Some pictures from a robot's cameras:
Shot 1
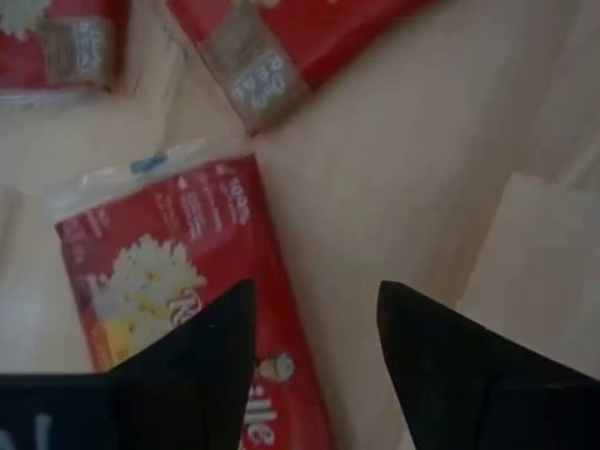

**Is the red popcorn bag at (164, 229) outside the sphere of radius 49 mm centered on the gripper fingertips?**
yes

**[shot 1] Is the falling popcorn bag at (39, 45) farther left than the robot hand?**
yes

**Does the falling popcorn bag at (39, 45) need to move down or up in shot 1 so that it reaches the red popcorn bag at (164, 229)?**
down

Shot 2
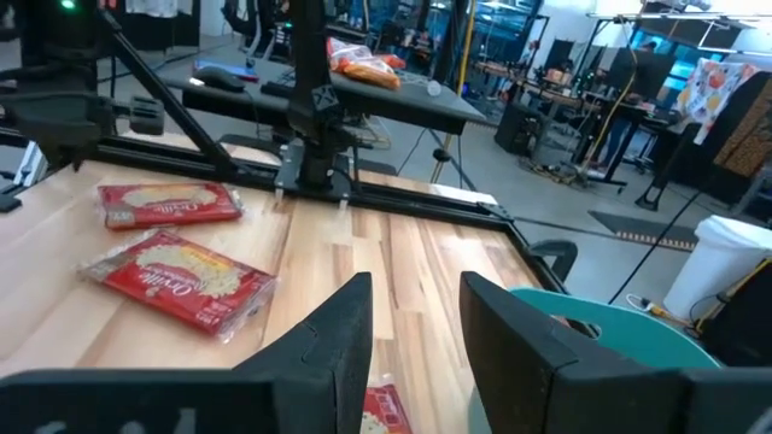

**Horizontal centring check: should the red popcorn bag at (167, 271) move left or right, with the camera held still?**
right

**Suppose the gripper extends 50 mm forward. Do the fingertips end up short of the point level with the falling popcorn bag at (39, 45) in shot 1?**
yes

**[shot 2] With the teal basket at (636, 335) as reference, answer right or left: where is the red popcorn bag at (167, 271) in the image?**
left

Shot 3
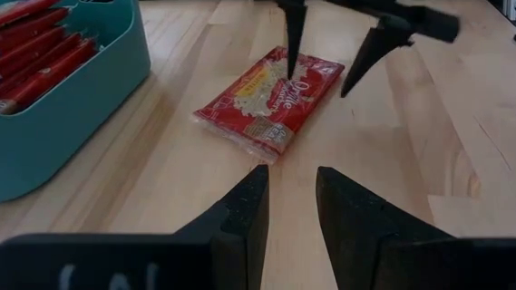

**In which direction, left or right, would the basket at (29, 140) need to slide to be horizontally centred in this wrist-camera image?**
right

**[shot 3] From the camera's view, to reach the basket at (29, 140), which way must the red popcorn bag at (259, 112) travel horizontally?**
left

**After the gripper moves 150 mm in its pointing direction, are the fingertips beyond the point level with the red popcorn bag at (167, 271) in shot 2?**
no

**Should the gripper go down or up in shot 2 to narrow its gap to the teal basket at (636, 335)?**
down

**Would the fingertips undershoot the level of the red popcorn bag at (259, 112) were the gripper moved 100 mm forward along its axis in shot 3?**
yes

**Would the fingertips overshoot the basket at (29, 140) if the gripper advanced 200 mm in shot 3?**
yes

